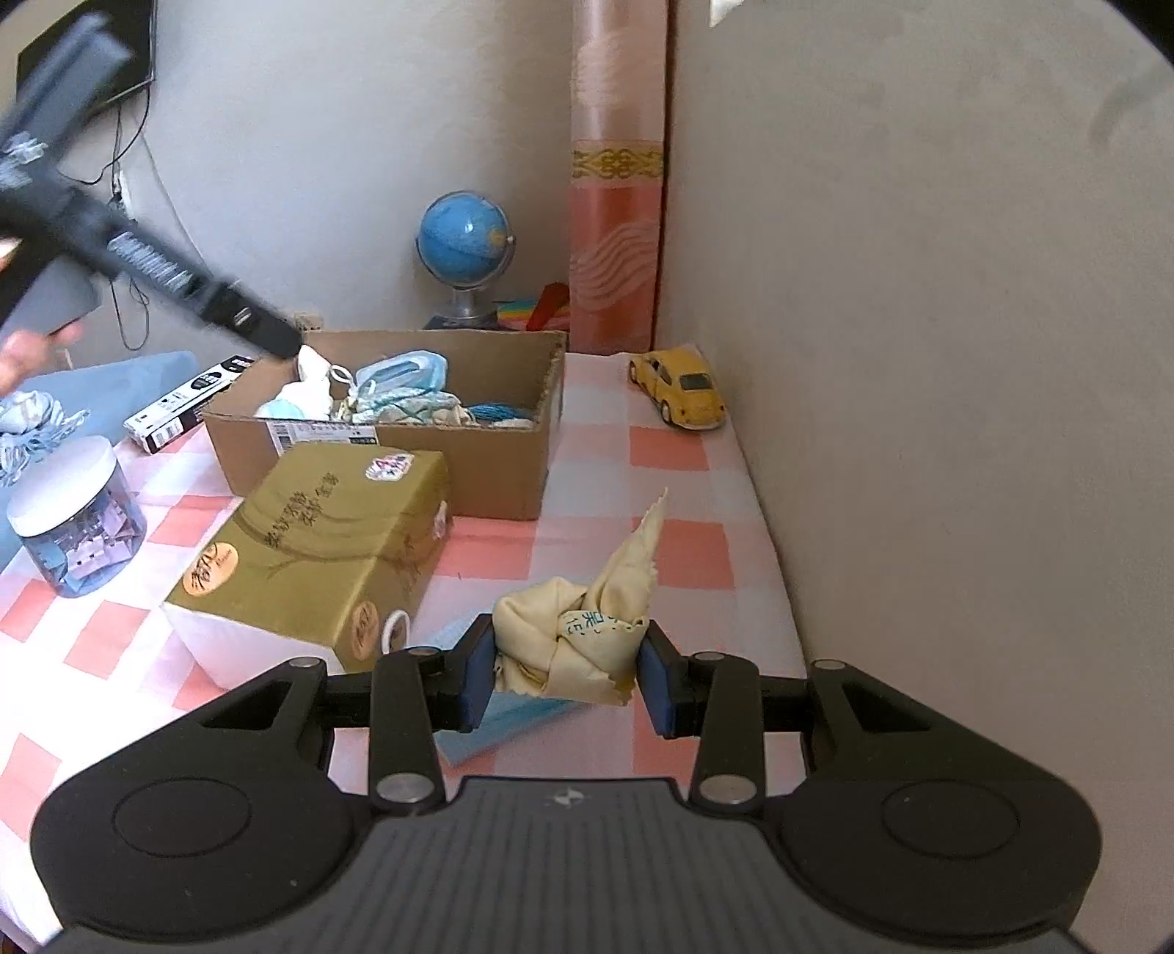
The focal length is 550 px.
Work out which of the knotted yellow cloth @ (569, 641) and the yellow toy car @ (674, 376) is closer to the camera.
the knotted yellow cloth

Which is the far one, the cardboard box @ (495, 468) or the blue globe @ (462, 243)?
the blue globe

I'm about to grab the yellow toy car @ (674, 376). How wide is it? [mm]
50 mm

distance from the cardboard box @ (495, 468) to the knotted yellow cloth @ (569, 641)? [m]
0.181 m

